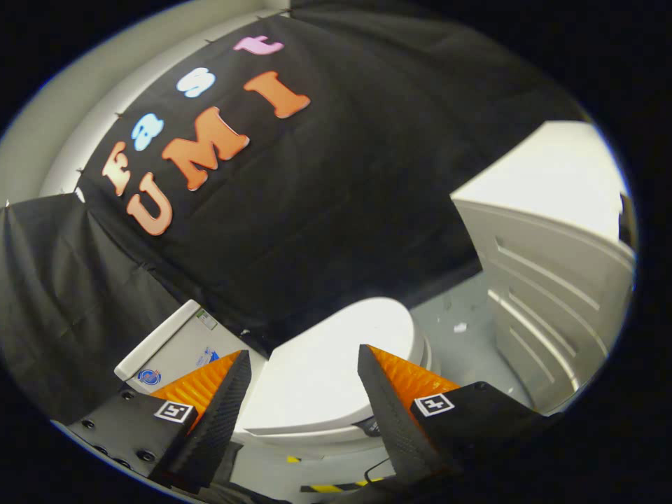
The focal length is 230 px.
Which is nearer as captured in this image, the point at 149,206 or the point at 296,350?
the point at 296,350

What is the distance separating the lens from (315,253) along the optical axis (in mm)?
1127

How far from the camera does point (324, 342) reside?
0.517 metres

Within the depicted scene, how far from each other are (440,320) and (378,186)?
80.0 centimetres

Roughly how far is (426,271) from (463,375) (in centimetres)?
65.0

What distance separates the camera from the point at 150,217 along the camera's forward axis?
1.059 metres

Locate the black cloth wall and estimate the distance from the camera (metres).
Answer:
(304, 210), 1.036 metres

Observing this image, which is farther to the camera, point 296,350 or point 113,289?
point 113,289

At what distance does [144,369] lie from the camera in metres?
0.307

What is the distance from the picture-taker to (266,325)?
53.83 inches

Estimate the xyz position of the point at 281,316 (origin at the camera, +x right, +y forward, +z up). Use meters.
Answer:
(-0.323, 1.318, -0.448)

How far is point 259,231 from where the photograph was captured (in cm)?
108.1

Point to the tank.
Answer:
[177,346]

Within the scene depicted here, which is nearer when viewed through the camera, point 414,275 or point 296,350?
point 296,350

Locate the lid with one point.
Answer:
(331, 364)

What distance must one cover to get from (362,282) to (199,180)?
104.7 cm

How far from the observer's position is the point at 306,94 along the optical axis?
804 mm

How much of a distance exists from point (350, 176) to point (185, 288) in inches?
48.81

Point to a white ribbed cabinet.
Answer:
(556, 294)

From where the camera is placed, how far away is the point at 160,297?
3.598 ft

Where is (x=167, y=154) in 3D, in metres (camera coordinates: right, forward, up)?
(-0.897, 0.905, 0.647)
